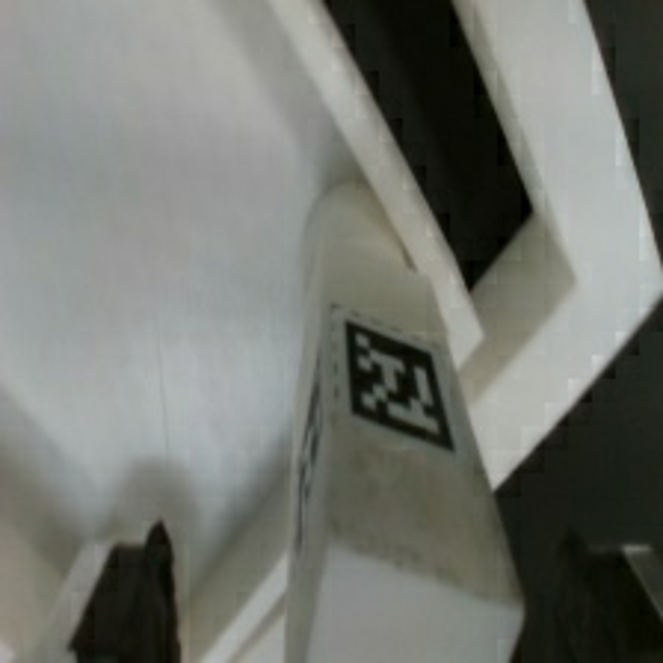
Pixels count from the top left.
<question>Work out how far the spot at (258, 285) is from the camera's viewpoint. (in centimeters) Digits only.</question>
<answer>15.8</answer>
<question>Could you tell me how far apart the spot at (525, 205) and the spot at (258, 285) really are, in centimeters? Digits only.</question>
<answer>9.0</answer>
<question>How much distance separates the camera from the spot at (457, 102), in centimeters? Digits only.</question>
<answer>14.5</answer>
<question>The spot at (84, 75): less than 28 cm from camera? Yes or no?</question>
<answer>Yes</answer>
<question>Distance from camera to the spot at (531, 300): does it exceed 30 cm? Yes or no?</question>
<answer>No</answer>
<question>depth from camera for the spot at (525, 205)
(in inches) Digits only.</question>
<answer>6.1</answer>
